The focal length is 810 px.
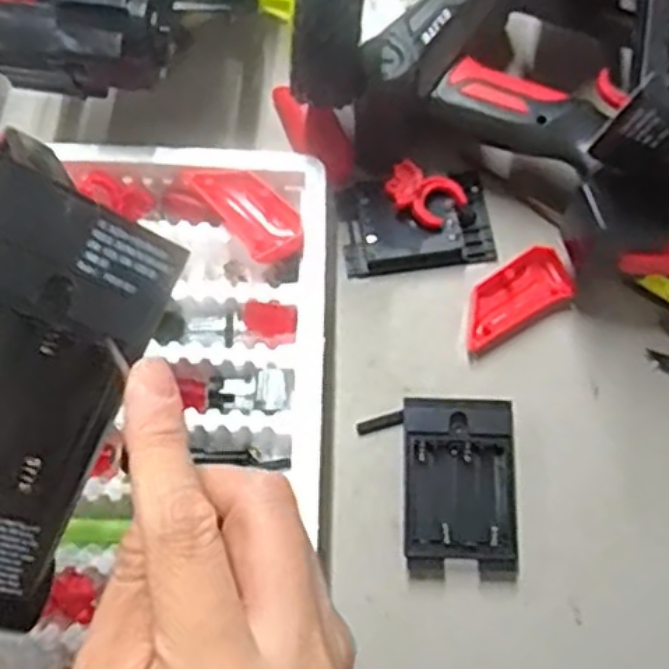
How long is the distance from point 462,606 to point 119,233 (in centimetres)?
25.2

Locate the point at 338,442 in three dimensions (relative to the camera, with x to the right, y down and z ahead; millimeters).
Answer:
(2, 55, 411)

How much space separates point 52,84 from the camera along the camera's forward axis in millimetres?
403

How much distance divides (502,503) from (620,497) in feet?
0.20

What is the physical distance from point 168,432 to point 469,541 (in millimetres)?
225

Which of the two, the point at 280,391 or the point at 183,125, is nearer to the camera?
the point at 280,391

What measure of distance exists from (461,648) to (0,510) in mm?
238

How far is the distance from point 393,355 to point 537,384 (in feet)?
0.25

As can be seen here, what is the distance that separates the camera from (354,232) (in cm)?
44.2

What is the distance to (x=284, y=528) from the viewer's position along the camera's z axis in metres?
0.21

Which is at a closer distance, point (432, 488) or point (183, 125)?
point (432, 488)

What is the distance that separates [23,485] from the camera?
241 mm

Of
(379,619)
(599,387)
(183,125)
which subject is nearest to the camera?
(379,619)

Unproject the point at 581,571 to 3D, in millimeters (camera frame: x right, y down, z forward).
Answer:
(121, 116, 395)

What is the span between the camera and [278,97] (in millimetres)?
475

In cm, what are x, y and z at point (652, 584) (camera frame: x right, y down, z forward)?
(15.6, 12.2, 39.6)

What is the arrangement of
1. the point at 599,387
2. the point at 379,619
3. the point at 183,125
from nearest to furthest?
the point at 379,619
the point at 599,387
the point at 183,125

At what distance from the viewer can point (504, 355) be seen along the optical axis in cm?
42.9

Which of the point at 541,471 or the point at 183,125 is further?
the point at 183,125

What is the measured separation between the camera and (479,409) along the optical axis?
405mm

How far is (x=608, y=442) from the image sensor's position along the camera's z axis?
415 mm

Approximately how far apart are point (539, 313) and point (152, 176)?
21.5 cm

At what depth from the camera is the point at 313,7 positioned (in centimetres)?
34.7
